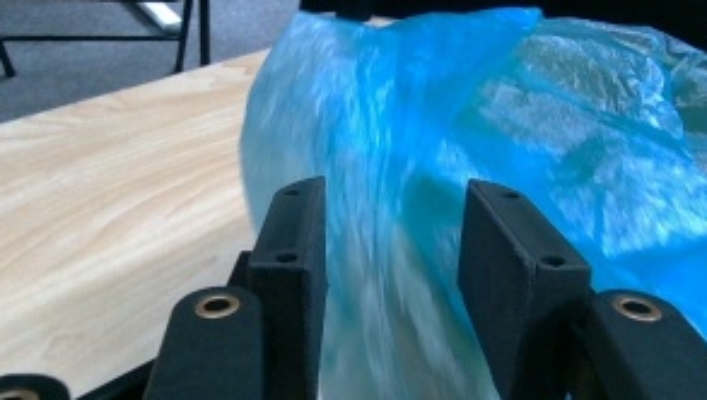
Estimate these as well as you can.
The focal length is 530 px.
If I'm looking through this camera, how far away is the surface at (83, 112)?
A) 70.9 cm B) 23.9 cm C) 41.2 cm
C) 41.2 cm
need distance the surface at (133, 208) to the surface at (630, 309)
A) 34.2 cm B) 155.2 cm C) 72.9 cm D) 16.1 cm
A) 34.2 cm
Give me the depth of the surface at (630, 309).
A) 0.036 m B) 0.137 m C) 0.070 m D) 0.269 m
C) 0.070 m
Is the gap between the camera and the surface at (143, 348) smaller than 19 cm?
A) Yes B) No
B) No
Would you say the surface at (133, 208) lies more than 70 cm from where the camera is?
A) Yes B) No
B) No
